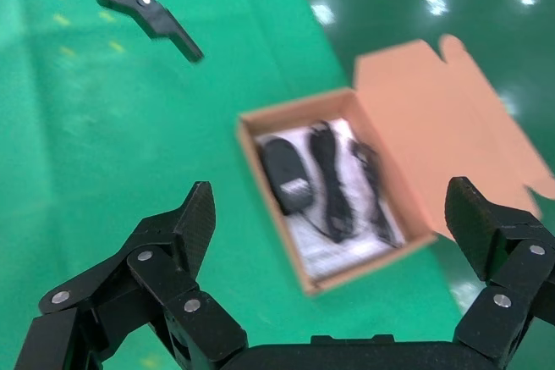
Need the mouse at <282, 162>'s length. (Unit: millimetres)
111 mm
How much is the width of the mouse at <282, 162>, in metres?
0.054 m
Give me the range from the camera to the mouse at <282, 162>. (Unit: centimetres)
50.9 cm
